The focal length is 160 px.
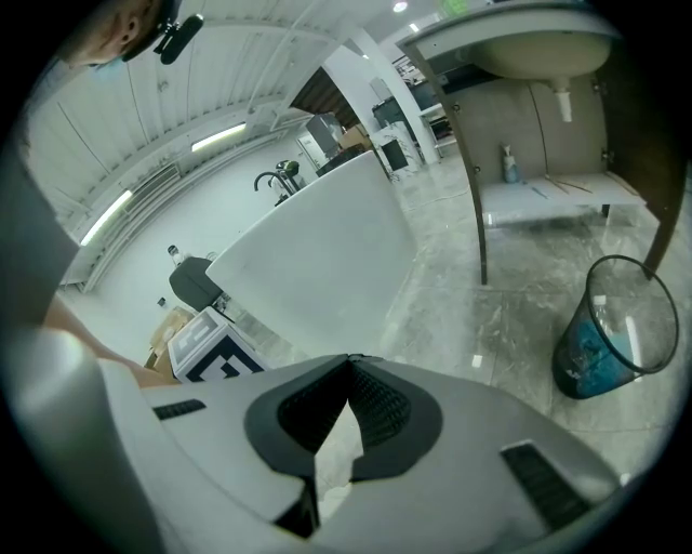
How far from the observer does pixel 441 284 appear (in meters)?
0.626

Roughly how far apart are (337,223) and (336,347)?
39.5cm

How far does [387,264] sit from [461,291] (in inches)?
12.21

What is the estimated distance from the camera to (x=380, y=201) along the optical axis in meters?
0.620

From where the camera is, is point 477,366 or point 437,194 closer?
point 477,366

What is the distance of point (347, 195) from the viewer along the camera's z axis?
506 mm

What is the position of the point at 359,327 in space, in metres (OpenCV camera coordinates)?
(0.045, 0.190, 0.565)

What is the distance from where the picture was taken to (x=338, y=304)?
0.500 meters

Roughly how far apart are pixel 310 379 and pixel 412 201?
5.461 ft

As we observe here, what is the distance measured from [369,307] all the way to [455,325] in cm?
31.0

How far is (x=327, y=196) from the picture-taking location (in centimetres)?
45.3

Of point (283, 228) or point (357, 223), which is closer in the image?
point (283, 228)

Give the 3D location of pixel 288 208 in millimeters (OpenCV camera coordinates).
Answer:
(-146, -164, 378)

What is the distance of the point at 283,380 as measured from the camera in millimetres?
68

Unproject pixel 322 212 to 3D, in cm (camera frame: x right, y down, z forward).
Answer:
(-6.8, -17.5, 44.5)

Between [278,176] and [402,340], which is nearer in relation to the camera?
[402,340]

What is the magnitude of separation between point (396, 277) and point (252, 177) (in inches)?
177.46

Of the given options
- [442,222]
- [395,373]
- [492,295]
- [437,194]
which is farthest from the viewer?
[437,194]

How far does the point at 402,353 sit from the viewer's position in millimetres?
517

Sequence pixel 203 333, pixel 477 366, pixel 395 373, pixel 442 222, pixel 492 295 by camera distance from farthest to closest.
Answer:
pixel 442 222, pixel 492 295, pixel 477 366, pixel 203 333, pixel 395 373

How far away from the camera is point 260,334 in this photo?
3.803 feet

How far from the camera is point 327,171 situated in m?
3.027

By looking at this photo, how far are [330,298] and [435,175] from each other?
6.728 ft
